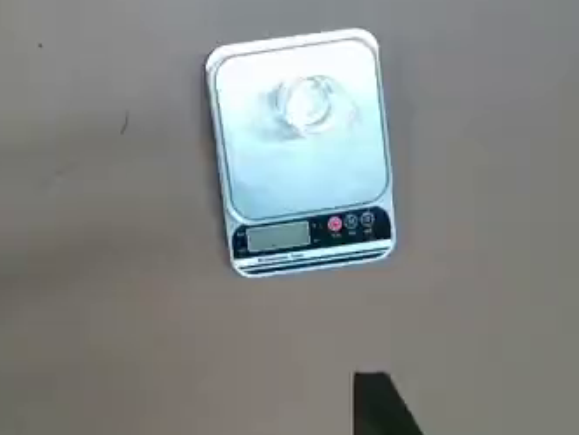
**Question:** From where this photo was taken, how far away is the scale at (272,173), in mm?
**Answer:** The depth is 574mm.

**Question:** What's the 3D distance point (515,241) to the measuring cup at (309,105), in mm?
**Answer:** They're about 240mm apart.

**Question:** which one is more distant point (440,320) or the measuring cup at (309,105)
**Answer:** Point (440,320) is the more distant one.

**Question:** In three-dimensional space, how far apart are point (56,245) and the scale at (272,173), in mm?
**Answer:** Best guess: 203mm.

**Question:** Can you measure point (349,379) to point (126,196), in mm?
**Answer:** Estimated: 269mm.

